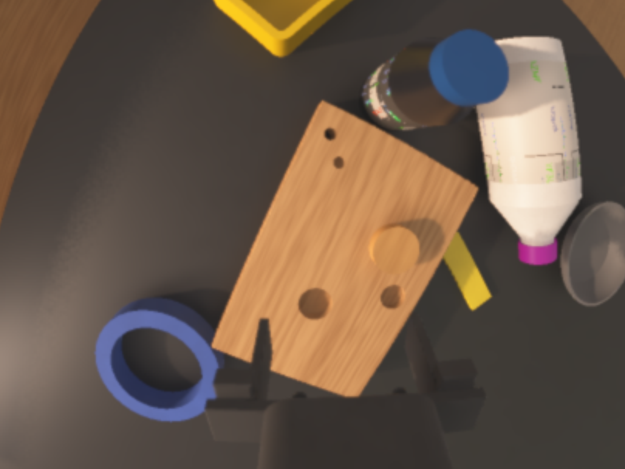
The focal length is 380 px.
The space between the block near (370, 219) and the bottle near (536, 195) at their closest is 1 cm.
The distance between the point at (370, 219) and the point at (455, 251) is 8 cm.
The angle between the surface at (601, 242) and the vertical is 89°.
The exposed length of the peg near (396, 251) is 1 cm.
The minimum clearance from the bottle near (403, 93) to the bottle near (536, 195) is 3 cm.
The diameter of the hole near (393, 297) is 2 cm.
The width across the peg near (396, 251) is 3 cm.
